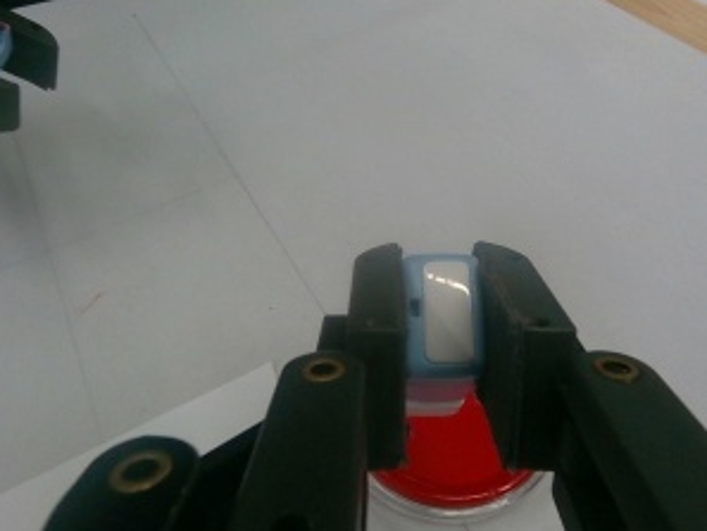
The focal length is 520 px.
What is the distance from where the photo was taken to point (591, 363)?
7.0 cm

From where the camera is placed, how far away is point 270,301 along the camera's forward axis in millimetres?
218

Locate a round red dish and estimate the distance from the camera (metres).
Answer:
(460, 458), 0.161 metres

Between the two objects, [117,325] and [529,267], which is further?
[117,325]

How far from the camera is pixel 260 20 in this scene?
0.356 m

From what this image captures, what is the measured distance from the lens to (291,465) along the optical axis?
0.182 feet

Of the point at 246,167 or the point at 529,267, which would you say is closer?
the point at 529,267

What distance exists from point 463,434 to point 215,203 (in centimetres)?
15.9

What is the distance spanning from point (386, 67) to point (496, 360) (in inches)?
10.66

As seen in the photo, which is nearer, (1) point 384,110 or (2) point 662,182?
(2) point 662,182

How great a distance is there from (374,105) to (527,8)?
0.153 m

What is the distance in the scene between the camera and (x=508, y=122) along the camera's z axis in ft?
0.915

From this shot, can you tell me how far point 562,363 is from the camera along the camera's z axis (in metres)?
0.073

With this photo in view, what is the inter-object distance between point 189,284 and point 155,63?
0.585ft

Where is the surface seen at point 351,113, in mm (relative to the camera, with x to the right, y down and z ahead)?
(-1, -86, 291)

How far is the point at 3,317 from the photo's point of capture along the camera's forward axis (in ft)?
0.728

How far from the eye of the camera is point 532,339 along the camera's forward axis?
7.3cm

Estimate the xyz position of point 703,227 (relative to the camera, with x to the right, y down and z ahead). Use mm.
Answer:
(161, -18, 225)
